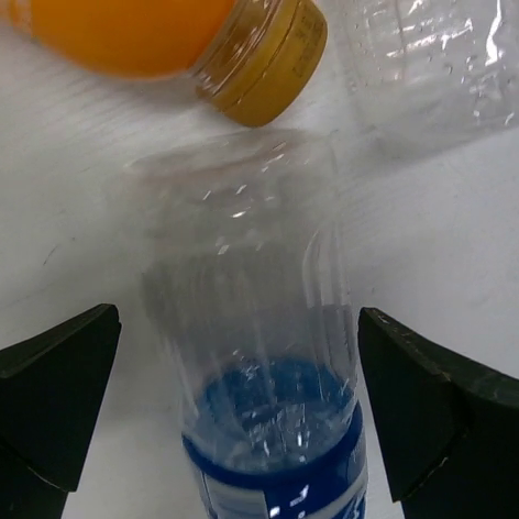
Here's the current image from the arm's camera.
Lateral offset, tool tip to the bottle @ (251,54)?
0.5 cm to the right.
